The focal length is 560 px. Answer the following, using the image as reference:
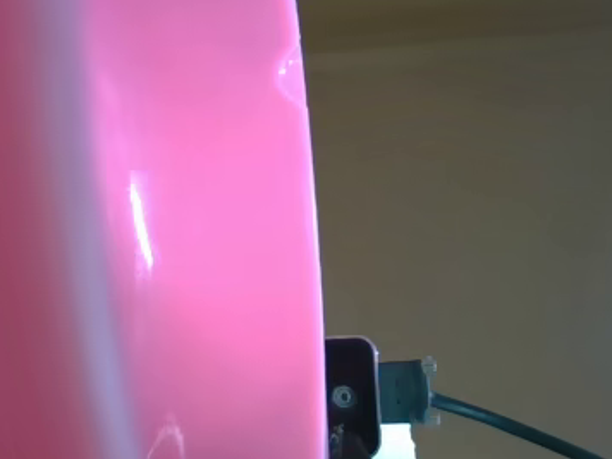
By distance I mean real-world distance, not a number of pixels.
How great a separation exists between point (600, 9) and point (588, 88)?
0.10 m

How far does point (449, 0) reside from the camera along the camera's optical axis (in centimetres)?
71.0

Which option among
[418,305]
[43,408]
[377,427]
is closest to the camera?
[43,408]

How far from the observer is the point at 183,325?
2.71 inches

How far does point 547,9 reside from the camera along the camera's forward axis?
711 millimetres

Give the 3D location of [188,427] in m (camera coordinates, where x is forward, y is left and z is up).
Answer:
(0.067, 0.014, -0.024)

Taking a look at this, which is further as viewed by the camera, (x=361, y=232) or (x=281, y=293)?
(x=361, y=232)

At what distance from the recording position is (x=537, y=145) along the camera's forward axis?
2.354ft

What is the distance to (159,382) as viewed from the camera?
66 mm

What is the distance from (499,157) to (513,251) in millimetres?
125

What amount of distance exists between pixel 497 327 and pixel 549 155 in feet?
0.76

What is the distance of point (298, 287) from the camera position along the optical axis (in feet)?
0.25

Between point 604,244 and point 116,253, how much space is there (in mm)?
742

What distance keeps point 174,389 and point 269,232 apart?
2.3cm

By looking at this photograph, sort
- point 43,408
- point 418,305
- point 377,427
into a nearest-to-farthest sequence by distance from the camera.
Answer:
point 43,408, point 377,427, point 418,305

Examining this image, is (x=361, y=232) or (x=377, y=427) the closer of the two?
(x=377, y=427)

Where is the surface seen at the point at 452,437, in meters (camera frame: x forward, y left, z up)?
(0.743, -0.202, -0.286)

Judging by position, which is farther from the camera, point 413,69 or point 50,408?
point 413,69

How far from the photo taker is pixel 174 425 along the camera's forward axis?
0.217 feet

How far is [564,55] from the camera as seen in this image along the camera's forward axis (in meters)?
0.72

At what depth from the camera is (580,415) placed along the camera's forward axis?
0.68 metres

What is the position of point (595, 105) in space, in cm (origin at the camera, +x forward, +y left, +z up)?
(70.5, -37.1, 15.8)
